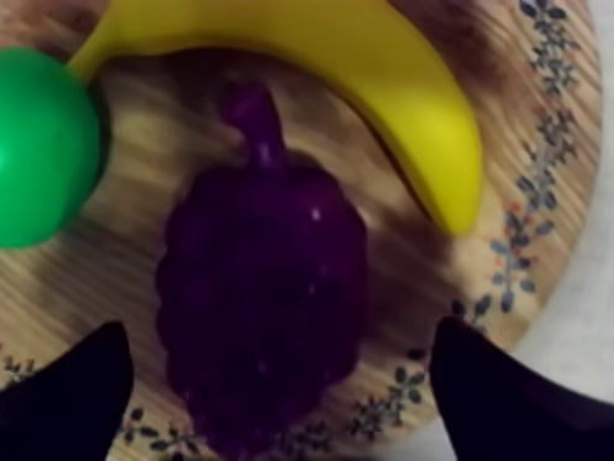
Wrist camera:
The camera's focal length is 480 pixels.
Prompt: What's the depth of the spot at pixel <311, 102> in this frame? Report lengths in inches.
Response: Approximately 6.1 inches.

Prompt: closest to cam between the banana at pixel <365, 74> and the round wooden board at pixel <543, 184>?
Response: Looks like the banana.

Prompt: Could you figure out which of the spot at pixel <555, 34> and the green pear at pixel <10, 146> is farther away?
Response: The spot at pixel <555, 34>, I'd say.

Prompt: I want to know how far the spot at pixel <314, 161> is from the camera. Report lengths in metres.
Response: The depth is 0.160 metres.

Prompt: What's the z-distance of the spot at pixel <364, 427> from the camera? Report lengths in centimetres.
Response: Depth: 17.6 centimetres.

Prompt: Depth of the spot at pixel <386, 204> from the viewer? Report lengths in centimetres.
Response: The depth is 16.2 centimetres.

